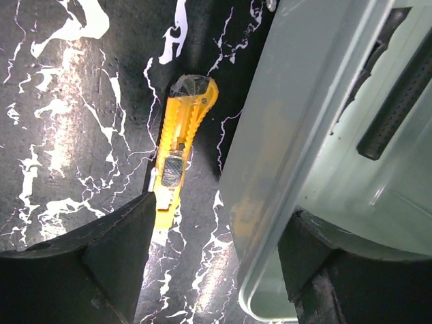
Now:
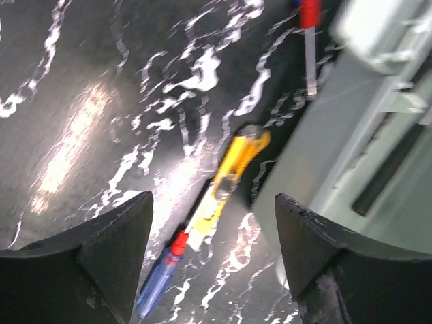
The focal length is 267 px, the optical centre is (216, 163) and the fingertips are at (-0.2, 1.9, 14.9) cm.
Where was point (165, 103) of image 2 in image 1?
[44, 73]
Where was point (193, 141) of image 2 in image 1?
[109, 119]
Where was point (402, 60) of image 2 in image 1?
out of view
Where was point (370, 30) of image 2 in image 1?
out of view
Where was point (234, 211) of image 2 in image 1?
[198, 190]
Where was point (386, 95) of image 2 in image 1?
out of view
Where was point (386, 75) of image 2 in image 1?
out of view
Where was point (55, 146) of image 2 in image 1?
out of view
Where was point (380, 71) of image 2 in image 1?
out of view
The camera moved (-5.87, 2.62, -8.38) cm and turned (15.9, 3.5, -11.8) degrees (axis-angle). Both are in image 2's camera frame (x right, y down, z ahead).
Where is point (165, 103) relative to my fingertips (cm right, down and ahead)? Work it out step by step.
In image 1: (44, 73)
Lens distortion: small
Without the rotation = (44, 73) rotated by (-15.9, -3.5, 11.8) degrees = (47, 115)
Disparity in x = 47 - 165 = -118 px
Pixels from centre = 47 - 216 = -169 px
Depth = (focal length * move right - pixels from centre * move ahead) / disparity = (267 * (-5.87) - (-169) * (-8.38)) / (-118) = (-1567.29 - 1416.22) / (-118) = -2983.51 / (-118) = 25.3 cm
Right of the camera = (x - centre x) * depth / focal length = (165 - 216) * 25.3 / 267 = -4.8 cm
Down from the camera = (y - centre y) * depth / focal length = (103 - 163) * 25.3 / 267 = -5.7 cm
Offset = (right, down, depth) - fingertips = (-4.8, -5.7, 25.3) - (-0.2, 1.9, 14.9) = (-4.6, -7.6, 10.4) cm
Would closing now pinch that exact spot? no
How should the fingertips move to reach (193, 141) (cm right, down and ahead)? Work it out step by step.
In image 1: (109, 119)
Lens distortion: small
Without the rotation = (109, 119) rotated by (-15.9, -3.5, 11.8) degrees = (96, 170)
Disparity in x = 96 - 193 = -97 px
Pixels from centre = 96 - 216 = -120 px
Depth = (focal length * move right - pixels from centre * move ahead) / disparity = (267 * (-5.87) - (-120) * (-8.38)) / (-97) = (-1567.29 - 1005.6) / (-97) = -2572.89 / (-97) = 26.5 cm
Right of the camera = (x - centre x) * depth / focal length = (193 - 216) * 26.5 / 267 = -2.3 cm
Down from the camera = (y - centre y) * depth / focal length = (141 - 163) * 26.5 / 267 = -2.2 cm
Offset = (right, down, depth) - fingertips = (-2.3, -2.2, 26.5) - (-0.2, 1.9, 14.9) = (-2.1, -4.1, 11.6) cm
Would closing now pinch that exact spot? no
